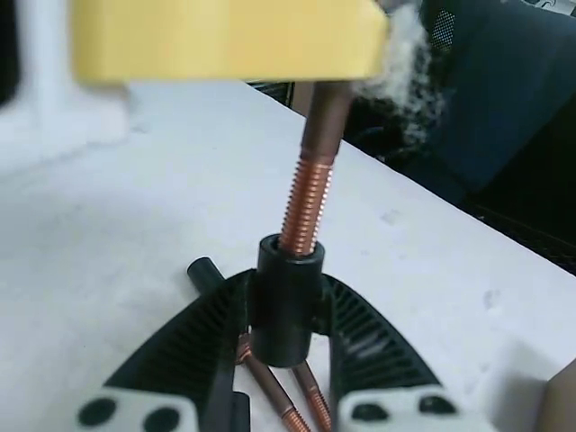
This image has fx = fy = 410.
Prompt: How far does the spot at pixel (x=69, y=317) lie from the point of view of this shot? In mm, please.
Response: 216 millimeters

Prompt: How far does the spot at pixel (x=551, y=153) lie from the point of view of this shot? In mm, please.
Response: 384 millimeters

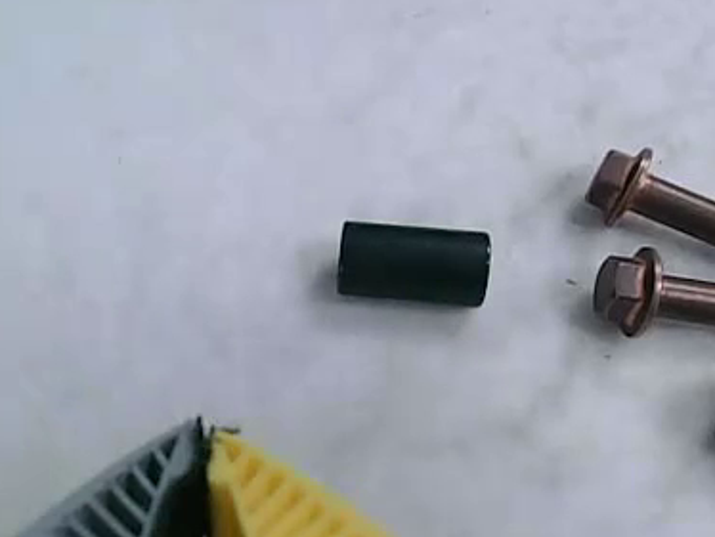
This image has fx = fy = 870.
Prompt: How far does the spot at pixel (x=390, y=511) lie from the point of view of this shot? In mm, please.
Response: 174 millimeters

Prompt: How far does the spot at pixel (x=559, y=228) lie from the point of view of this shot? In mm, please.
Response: 212 millimeters

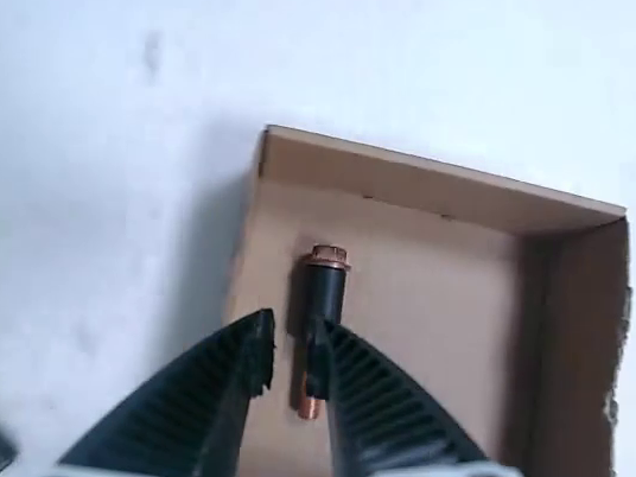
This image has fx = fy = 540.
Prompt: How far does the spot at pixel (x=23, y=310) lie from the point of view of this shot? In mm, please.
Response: 212 millimeters

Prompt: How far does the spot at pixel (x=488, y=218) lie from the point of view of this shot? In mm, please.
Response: 238 millimeters

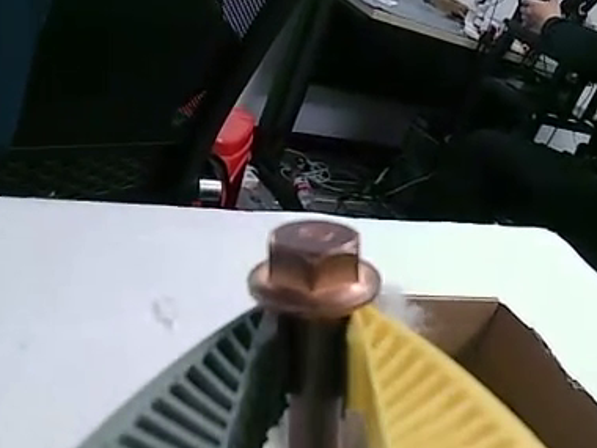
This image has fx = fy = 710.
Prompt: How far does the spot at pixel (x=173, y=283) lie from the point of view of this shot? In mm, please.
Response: 406 millimeters

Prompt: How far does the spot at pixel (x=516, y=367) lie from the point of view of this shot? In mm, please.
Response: 427 millimeters

